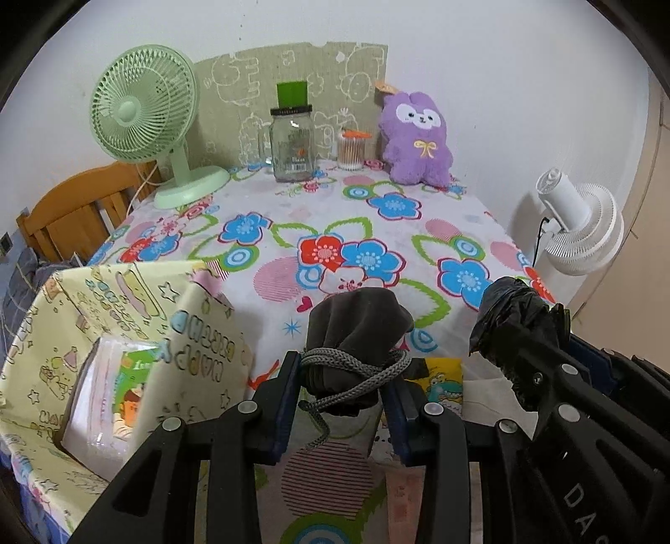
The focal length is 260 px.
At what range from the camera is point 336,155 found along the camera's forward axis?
517mm

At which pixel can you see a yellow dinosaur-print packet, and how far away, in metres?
(444, 385), 0.137 metres

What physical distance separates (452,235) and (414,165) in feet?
0.56

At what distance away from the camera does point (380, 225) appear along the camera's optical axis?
0.32m

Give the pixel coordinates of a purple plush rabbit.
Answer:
(417, 138)

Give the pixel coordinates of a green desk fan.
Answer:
(147, 117)

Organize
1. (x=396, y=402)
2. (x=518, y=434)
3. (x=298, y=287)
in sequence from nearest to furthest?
(x=518, y=434)
(x=396, y=402)
(x=298, y=287)

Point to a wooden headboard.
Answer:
(76, 209)

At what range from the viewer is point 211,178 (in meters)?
0.43

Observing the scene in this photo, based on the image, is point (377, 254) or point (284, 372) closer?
point (284, 372)

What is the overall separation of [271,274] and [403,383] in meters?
0.20

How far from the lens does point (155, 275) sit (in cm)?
12.4

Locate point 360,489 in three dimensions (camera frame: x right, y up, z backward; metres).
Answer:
(0.014, -0.124, -0.127)

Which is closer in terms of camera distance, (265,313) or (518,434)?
(518,434)

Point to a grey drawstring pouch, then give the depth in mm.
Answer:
(356, 334), 103 mm

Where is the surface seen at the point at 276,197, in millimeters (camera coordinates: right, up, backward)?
(-98, 152, -386)

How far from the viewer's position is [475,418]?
133 mm

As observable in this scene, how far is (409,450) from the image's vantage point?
64 millimetres

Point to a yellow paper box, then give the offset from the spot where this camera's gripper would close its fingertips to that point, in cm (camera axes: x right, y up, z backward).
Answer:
[126, 331], offset (-17.6, 0.2, -2.9)

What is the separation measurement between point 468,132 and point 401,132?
230mm

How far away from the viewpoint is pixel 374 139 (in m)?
0.50

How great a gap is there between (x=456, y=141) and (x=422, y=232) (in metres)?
0.37

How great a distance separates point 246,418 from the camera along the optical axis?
70mm
